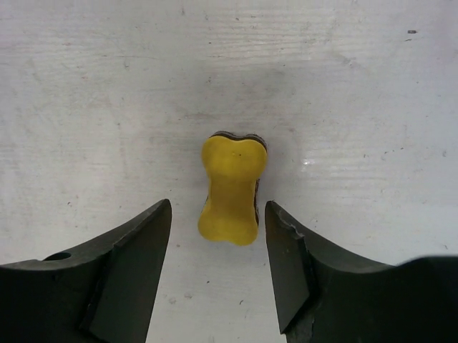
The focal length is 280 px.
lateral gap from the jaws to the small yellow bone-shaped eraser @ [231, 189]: 8 millimeters to the right
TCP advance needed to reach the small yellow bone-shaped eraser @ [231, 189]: 23 millimeters
